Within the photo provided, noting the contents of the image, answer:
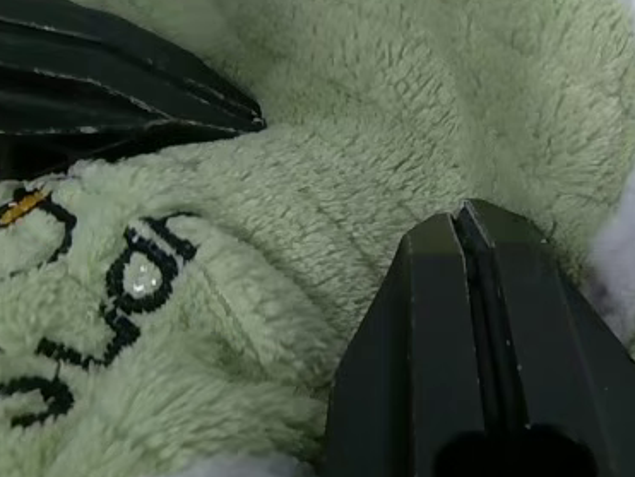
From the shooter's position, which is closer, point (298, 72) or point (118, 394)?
point (118, 394)

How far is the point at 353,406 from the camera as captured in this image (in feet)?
0.203

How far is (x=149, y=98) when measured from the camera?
11.5 centimetres

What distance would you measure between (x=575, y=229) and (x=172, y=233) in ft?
0.172

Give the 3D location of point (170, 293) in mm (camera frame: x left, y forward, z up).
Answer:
(18, 88, -7)

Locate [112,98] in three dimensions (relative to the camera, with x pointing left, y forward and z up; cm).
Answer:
(3.3, 11.2, 2.3)

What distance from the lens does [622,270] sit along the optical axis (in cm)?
7.6

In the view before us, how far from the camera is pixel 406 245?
0.259ft

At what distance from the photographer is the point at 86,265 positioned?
0.093m

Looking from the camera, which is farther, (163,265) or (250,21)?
(250,21)

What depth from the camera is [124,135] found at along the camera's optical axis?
11.2cm

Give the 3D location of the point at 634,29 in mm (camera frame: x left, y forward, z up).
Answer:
(-41, 82, 27)

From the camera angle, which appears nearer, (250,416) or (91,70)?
(250,416)

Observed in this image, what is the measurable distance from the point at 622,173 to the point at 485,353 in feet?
0.103

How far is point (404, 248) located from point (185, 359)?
0.028 m

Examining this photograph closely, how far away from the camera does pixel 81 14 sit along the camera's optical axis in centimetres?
11.8

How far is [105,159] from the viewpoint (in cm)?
11.5

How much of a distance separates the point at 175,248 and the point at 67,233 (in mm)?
17

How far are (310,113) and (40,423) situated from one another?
6.1cm

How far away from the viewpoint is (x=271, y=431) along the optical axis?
0.230 ft
